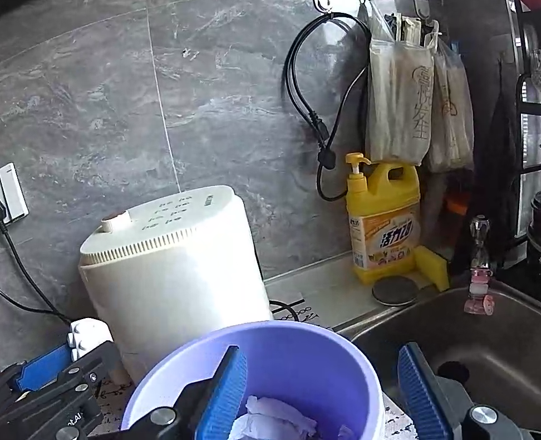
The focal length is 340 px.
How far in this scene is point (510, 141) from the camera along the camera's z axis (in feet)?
1.68

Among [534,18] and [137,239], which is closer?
[137,239]

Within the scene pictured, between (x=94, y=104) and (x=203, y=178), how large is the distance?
21.7 cm

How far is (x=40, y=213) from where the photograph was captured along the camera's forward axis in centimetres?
46.3

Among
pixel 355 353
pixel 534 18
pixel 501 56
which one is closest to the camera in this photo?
pixel 355 353

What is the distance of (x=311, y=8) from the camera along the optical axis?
1.694 ft

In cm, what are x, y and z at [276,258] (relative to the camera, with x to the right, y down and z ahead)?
(1.1, 6.9, 61.2)

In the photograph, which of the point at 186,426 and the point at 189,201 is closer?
the point at 186,426

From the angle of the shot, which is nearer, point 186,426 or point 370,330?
point 186,426

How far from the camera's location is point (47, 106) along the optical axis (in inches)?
16.90

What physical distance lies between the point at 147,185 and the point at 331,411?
416 mm

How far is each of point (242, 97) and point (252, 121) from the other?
1.68 inches

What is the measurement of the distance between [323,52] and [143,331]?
20.07 inches

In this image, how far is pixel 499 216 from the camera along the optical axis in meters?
0.53

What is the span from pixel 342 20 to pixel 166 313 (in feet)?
1.80

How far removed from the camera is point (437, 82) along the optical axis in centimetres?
53.4

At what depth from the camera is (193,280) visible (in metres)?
0.32

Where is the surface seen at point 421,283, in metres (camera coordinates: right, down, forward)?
(0.272, 0.112, 0.571)

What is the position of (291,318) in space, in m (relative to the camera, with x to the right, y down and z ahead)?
(0.034, 0.165, 0.559)

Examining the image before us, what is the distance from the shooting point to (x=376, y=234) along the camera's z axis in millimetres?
572

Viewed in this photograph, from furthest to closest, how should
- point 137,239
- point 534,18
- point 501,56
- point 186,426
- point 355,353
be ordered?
point 501,56
point 534,18
point 137,239
point 355,353
point 186,426

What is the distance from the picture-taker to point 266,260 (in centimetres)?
60.8

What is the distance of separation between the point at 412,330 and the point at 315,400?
31.9 cm
